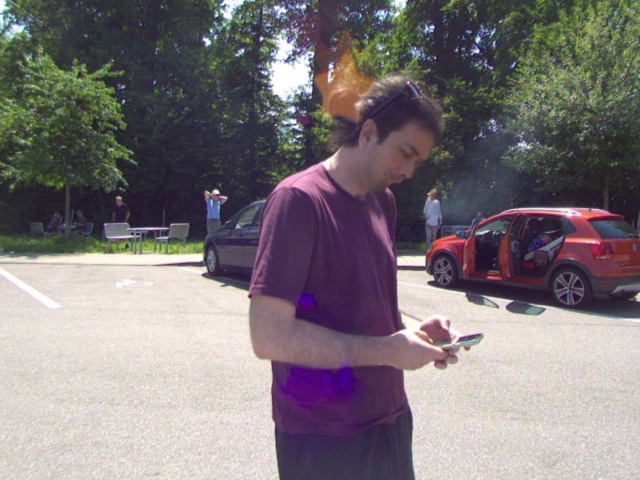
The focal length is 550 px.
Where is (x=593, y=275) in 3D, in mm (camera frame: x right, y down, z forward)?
(3995, 489, 8248)

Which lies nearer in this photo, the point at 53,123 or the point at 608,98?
the point at 608,98

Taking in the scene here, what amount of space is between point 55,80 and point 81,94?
2047 mm

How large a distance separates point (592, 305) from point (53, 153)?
51.1 ft

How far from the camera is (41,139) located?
54.1ft

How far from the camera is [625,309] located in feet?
27.1

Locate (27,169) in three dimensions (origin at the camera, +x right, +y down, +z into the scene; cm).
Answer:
(-950, -219, 1738)

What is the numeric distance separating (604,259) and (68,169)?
50.7 feet

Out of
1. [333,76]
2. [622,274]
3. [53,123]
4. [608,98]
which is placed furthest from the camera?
[53,123]

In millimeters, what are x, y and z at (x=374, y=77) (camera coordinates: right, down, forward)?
(134, -389, 1344)

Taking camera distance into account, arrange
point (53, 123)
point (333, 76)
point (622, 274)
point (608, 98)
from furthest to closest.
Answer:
point (53, 123) → point (608, 98) → point (622, 274) → point (333, 76)

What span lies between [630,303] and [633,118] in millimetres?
9694

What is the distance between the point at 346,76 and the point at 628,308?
832cm

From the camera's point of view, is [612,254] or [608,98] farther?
[608,98]

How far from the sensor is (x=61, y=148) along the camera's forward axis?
1748 cm

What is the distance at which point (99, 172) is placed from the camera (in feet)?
60.1

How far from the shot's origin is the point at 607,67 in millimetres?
16906

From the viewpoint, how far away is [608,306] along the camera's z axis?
8.43 metres

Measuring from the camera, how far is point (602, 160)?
1751 cm

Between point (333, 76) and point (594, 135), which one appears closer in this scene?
point (333, 76)

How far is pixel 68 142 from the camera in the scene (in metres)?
17.5

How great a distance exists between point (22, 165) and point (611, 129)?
1855 cm

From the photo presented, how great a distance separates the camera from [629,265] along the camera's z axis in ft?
26.8
